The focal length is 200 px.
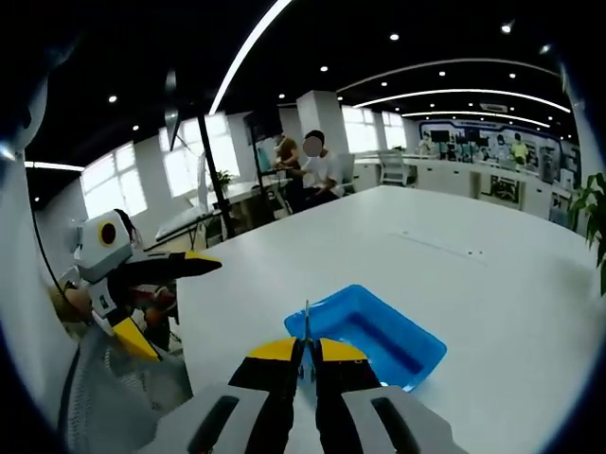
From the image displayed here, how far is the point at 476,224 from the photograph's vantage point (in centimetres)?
46.8

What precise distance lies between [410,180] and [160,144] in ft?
15.173

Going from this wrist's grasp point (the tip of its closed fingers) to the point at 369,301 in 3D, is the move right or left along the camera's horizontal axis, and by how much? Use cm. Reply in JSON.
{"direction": "right", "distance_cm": 8.3}

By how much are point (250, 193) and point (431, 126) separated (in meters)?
6.416

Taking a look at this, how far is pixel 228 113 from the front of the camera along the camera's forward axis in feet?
11.624

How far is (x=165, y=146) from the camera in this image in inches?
118.37

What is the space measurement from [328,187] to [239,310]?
72.50 inches

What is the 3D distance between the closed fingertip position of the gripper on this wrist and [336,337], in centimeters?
15.6

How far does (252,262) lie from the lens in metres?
0.515

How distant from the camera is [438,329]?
22.1 centimetres

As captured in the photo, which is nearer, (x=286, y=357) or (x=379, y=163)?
(x=286, y=357)

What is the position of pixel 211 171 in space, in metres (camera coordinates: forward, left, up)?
(0.798, 0.427, 0.314)

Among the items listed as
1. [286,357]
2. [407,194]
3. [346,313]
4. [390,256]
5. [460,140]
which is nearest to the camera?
[286,357]

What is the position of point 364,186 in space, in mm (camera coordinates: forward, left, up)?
(3146, -963, 897)

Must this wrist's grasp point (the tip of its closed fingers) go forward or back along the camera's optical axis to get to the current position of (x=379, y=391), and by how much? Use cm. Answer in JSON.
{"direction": "back", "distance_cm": 7.5}

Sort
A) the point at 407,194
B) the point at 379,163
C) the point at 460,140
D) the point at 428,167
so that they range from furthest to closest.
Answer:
1. the point at 460,140
2. the point at 379,163
3. the point at 428,167
4. the point at 407,194

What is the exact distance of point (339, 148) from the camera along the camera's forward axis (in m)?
3.707

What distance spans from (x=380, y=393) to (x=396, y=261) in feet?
1.284

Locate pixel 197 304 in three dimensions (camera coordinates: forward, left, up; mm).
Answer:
(378, 238, -139)

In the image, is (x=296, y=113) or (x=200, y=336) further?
(x=296, y=113)

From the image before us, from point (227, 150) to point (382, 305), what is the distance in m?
4.447

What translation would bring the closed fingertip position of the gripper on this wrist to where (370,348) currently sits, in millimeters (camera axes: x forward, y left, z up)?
(102, -81, -81)

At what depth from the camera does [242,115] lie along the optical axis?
12.174ft

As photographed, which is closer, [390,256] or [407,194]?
[390,256]

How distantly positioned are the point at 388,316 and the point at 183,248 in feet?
11.823

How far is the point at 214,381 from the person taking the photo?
0.676 ft

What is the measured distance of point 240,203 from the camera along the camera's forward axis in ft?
8.792
